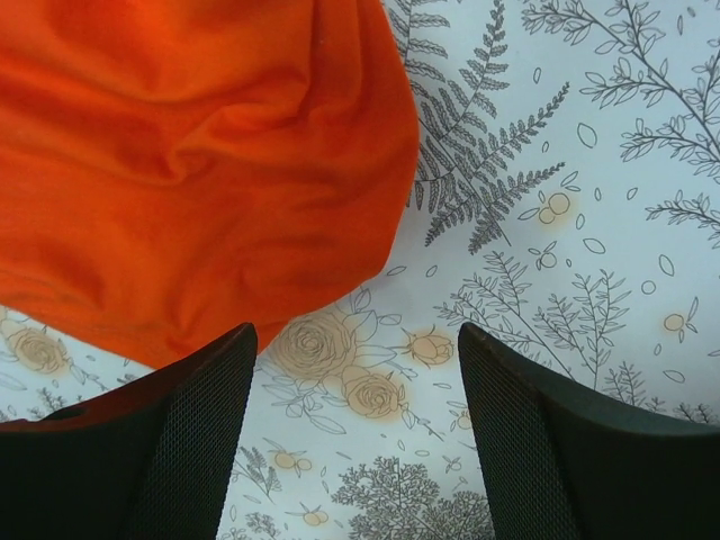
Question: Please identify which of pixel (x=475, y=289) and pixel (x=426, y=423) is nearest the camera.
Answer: pixel (x=475, y=289)

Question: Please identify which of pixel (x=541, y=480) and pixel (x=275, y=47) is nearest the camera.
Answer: pixel (x=541, y=480)

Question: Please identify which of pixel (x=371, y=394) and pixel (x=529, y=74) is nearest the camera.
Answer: pixel (x=529, y=74)

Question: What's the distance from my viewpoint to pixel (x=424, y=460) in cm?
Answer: 23.5

